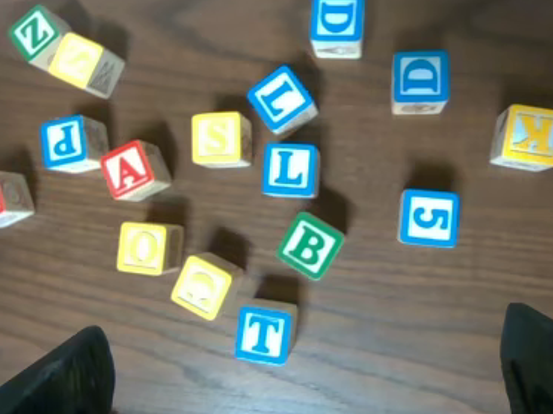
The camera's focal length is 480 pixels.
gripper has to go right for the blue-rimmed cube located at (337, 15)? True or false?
true
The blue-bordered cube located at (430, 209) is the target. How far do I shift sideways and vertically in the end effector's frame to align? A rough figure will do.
0.08m right, 0.05m down
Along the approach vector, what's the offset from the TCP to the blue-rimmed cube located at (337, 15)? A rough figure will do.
0.23m
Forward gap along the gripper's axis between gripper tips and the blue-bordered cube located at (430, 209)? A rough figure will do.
0.17m
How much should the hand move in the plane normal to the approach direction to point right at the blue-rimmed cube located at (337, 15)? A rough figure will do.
0.03m right, 0.04m up
